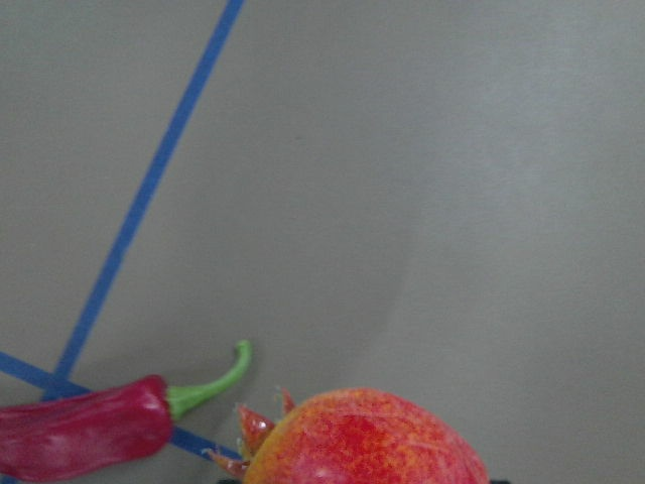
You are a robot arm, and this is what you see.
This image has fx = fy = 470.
Is the camera more than 50 cm away from the surface at (133, 73)?
A: No
B: Yes
Answer: A
How far away does the surface at (641, 405) sit from the point where this was shot?
A: 100.2 cm
B: 51.0 cm
C: 26.0 cm
Answer: C
How far into the scene is the surface at (495, 141), counting from the camera?
A: 28.3 cm
B: 19.6 cm
Answer: A
Distance of the surface at (452, 212) from the lens?
A: 27.5 cm
B: 59.6 cm
Answer: A
Depth to the surface at (420, 279), please.
A: 27.0 cm
B: 82.5 cm
C: 144.2 cm
D: 47.2 cm
Answer: A
